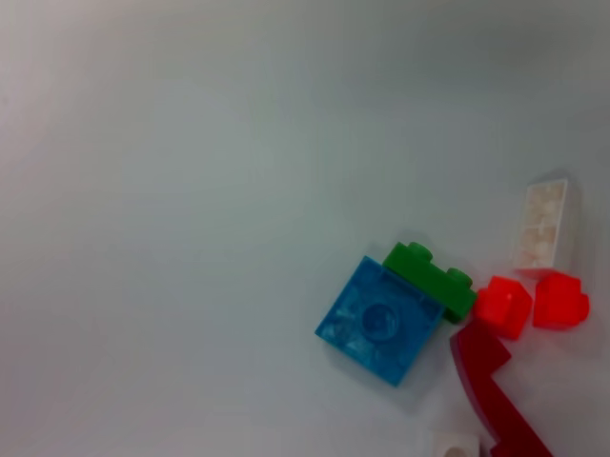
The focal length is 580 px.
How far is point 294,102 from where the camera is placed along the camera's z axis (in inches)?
8.96

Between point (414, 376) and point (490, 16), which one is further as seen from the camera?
point (490, 16)

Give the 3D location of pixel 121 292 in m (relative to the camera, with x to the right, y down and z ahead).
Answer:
(-0.068, 0.022, 0.210)

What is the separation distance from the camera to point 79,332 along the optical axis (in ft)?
0.678

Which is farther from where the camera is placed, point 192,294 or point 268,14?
point 268,14

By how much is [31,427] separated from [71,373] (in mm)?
21

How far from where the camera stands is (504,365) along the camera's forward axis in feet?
0.644

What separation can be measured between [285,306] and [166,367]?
0.046 meters

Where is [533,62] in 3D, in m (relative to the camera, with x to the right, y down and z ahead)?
(0.087, -0.066, 0.226)

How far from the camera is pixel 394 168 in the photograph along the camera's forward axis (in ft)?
0.714

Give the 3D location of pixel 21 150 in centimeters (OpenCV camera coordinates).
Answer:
(-11.3, -3.2, 22.8)

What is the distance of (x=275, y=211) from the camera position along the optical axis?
216 mm

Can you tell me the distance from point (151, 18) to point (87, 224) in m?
0.091

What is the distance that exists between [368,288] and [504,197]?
0.063 meters

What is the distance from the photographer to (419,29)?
0.765 feet

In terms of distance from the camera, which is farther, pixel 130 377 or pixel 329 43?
pixel 329 43

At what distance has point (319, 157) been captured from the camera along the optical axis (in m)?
0.220

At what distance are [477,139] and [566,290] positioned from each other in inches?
2.56

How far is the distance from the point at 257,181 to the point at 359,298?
6.1 cm

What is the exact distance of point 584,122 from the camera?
218 millimetres

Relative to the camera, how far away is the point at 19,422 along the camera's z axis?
0.199m
